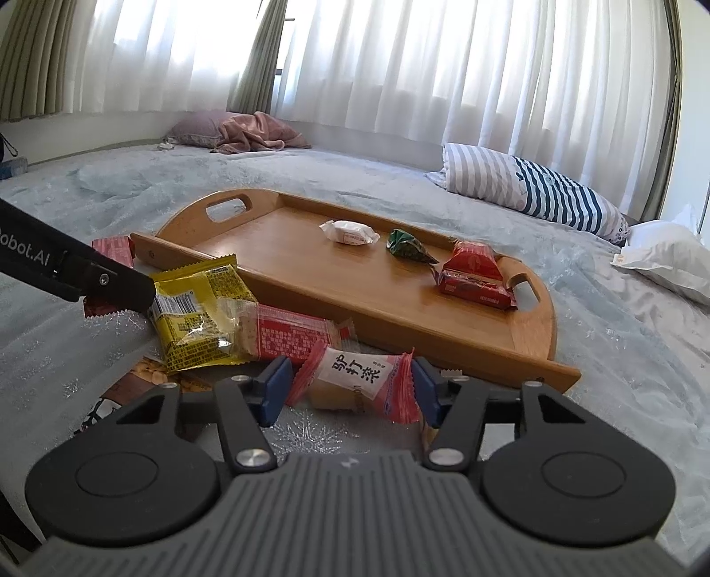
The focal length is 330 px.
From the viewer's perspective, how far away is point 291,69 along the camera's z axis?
1.542 metres

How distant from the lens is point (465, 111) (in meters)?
1.441

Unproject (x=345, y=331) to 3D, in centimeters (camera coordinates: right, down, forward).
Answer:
(-0.4, 3.1, 20.9)

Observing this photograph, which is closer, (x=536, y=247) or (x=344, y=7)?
(x=536, y=247)

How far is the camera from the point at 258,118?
134.9 cm

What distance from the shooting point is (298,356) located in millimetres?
168

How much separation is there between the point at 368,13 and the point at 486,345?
6.096 ft

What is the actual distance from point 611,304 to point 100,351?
503 mm

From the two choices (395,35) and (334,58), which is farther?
(334,58)

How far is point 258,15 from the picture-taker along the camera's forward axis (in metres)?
1.295

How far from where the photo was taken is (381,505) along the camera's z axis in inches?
1.72

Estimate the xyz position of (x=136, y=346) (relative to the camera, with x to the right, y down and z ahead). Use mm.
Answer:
(-128, 38, 164)

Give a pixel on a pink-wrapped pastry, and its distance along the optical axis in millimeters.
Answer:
(355, 377), 136 millimeters

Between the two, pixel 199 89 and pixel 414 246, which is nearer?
pixel 414 246

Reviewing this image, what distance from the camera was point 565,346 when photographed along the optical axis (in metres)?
0.255

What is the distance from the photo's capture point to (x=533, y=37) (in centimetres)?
113.3

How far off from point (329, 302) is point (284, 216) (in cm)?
23.8

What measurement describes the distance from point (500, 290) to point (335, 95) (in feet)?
5.410
